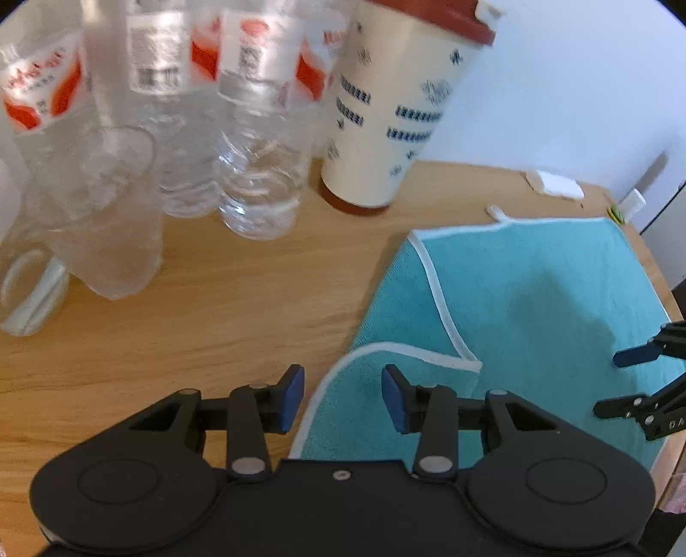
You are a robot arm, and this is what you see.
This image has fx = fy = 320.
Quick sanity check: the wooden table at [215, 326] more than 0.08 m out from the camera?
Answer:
yes
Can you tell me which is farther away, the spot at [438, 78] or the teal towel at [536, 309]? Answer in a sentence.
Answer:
Between the spot at [438, 78] and the teal towel at [536, 309], the object deeper in the scene is the teal towel at [536, 309].
